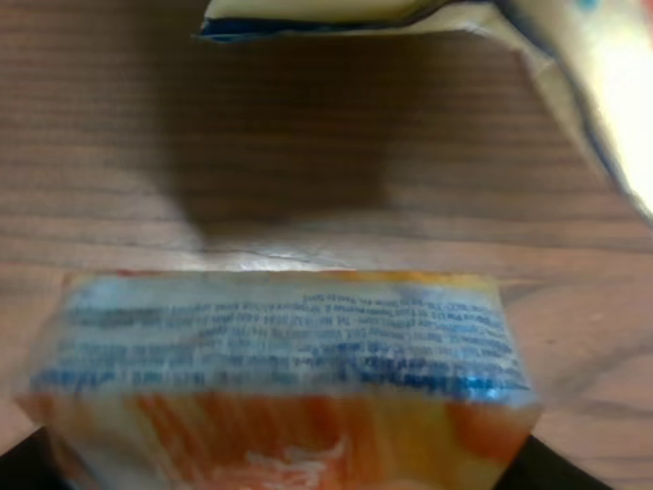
Q1. How far does the camera sit from the spot at (335, 176), in cm? Format: JSON
A1. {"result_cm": 13.6}

Q2. I'd like to know the distance between the spot at (287, 70) and the spot at (416, 247). (in cm) Format: JSON
A2. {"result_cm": 6.8}

Q3. I want to know how far the spot at (604, 278) is from the camera. (in cm) Format: JSON
A3. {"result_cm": 15.6}

Q4. I'd like the distance from the camera to the spot at (287, 70). (in cm) Format: JSON
A4. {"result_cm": 12.4}

Q5. Using depth, how far is the spot at (44, 462) from the spot at (604, 278), in cm? Format: JSON
A5. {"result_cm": 16.6}

Q6. Looking at this photo, what's the depth of the spot at (377, 193), in cm? Format: JSON
A6. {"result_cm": 13.9}

